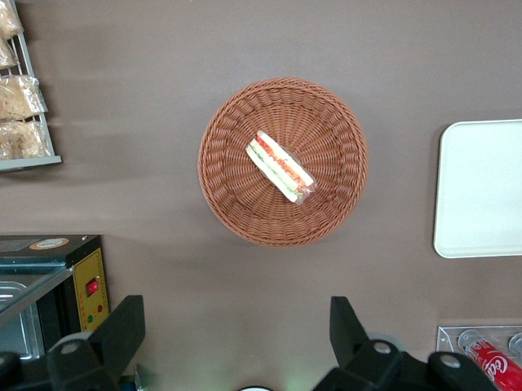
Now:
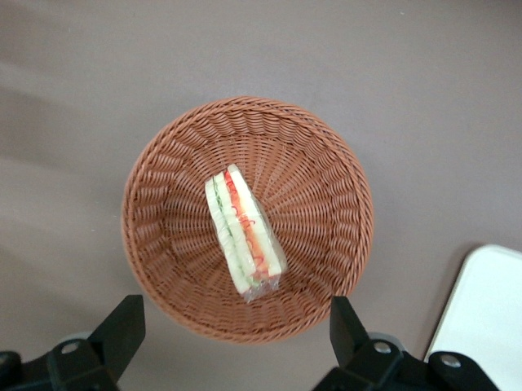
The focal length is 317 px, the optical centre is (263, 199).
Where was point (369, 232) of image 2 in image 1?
[363, 141]
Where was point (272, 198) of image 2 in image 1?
[292, 143]
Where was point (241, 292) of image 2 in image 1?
[294, 201]
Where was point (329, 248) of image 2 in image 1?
[342, 164]
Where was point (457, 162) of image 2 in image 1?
[411, 73]
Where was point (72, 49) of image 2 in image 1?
[129, 94]
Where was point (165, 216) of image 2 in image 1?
[227, 181]
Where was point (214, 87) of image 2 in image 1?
[228, 84]
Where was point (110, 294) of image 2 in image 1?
[209, 246]
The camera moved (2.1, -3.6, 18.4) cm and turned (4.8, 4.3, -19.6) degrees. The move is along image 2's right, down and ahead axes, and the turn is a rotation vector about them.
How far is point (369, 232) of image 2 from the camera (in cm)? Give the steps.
In image 1: (363, 141)
Lens distortion: small
Without the rotation = (363, 141) rotated by (-4.8, -4.3, 19.6) degrees = (346, 200)
Disparity in y = 200 - 232 = -32 px
Pixels from centre = 200 - 199 = 1 px
Depth = (focal length * move down - pixels from centre * move ahead) / disparity = (317 * (-3.6) - 1 * 18.4) / (-32) = (-1141.2 - 18.4) / (-32) = -1159.6 / (-32) = 36.2 cm
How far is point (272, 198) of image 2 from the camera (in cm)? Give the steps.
In image 1: (292, 143)
Lens distortion: small
Without the rotation = (292, 143) rotated by (-4.8, -4.3, 19.6) degrees = (281, 179)
Disparity in y = 179 - 198 = -19 px
Pixels from centre = 179 - 199 = -20 px
Depth = (focal length * move down - pixels from centre * move ahead) / disparity = (317 * (-3.6) - (-20) * 18.4) / (-19) = (-1141.2 - (-368)) / (-19) = -773.2 / (-19) = 40.7 cm
